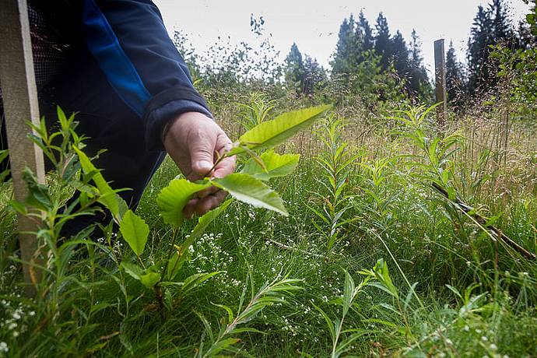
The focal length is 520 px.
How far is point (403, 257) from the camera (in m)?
1.124
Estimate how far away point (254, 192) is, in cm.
61.6
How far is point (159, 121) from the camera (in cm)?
80.6
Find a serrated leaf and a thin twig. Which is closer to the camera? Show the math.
Serrated leaf: at (279, 128), depth ≈ 65.3 cm
Thin twig: at (294, 249), depth ≈ 106.8 cm
Compare the depths: 65.3 < 106.8
Closer: serrated leaf
